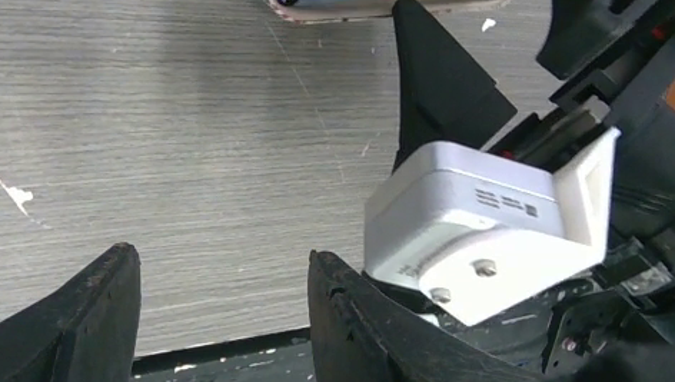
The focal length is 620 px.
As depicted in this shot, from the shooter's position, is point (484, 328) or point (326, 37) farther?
point (484, 328)

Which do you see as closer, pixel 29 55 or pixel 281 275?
pixel 29 55

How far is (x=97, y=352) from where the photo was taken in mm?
96

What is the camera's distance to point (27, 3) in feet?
0.772

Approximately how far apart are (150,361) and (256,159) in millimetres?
129

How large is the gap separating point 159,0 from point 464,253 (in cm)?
18.2

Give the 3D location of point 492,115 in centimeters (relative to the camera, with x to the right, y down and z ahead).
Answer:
(6.8, -3.5, 29.5)

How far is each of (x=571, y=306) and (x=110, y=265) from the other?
48.1 centimetres

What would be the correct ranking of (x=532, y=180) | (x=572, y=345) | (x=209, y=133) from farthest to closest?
(x=572, y=345) > (x=209, y=133) > (x=532, y=180)

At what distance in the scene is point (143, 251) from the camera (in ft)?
1.008

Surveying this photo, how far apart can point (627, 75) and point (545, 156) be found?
44 millimetres

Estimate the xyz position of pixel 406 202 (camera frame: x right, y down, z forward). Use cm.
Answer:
(1.7, 0.3, 16.8)

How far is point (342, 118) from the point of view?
0.347m

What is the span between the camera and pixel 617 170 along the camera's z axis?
0.218 meters

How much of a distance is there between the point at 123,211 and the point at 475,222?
19.3cm

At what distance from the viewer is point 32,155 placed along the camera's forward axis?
0.258 metres

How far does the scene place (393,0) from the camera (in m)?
0.302

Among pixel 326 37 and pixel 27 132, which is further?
pixel 326 37

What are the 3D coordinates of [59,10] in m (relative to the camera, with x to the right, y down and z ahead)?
(-0.117, -0.076, 0.243)

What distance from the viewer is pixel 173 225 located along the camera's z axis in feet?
1.021

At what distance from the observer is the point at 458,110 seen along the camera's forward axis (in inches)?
11.23

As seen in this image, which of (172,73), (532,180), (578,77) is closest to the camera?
(532,180)
